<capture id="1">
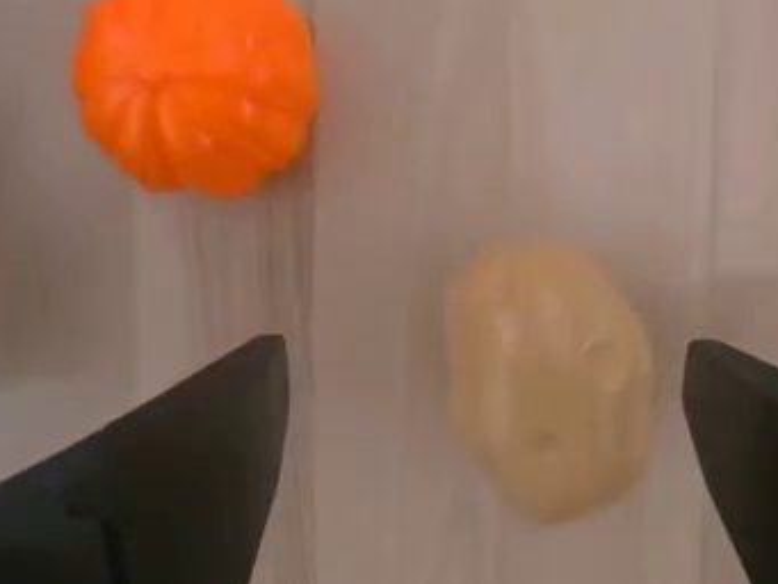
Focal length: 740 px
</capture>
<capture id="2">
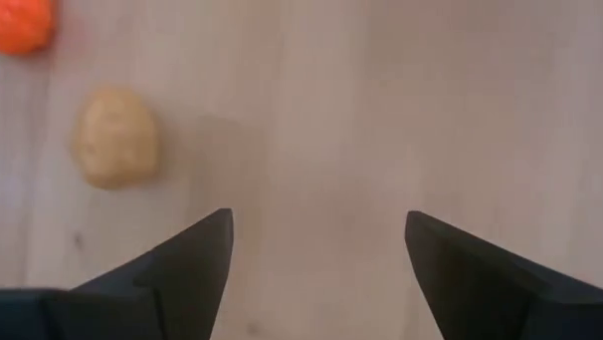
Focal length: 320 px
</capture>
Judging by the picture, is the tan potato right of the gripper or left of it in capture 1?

right

